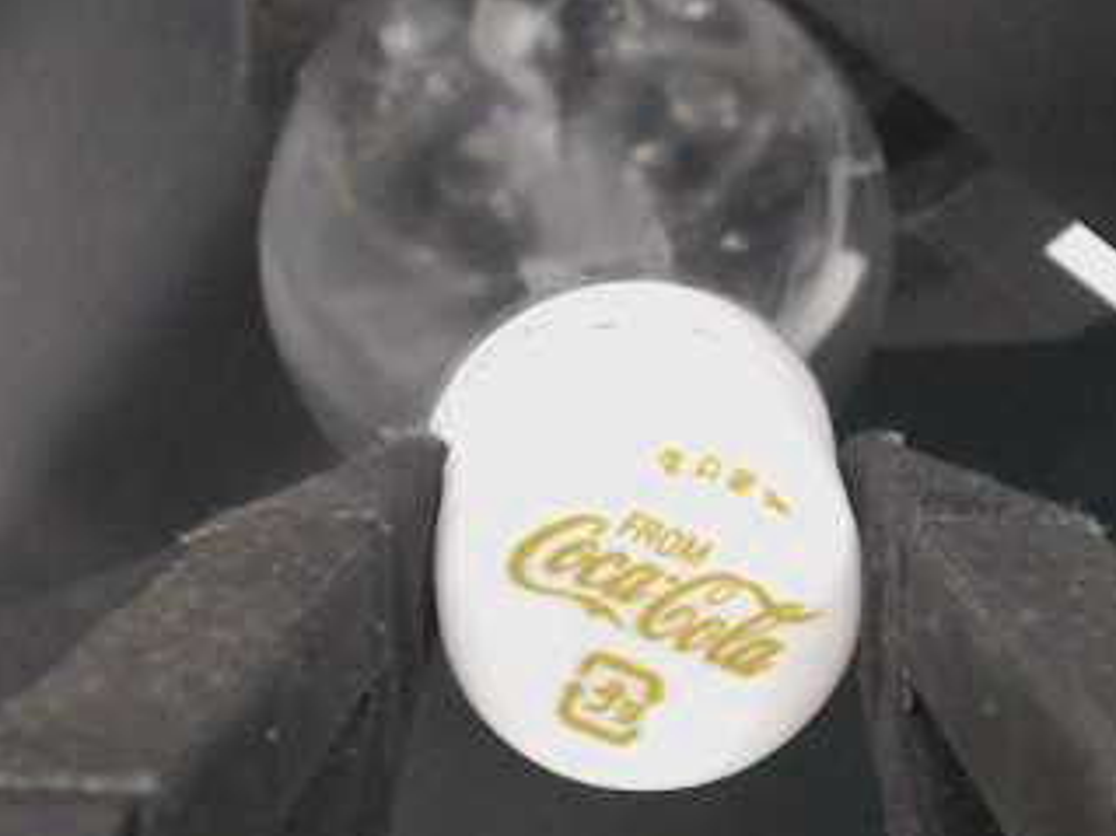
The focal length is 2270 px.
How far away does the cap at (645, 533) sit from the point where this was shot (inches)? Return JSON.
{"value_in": 5.9}
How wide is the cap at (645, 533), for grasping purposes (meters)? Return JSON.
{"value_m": 0.028}
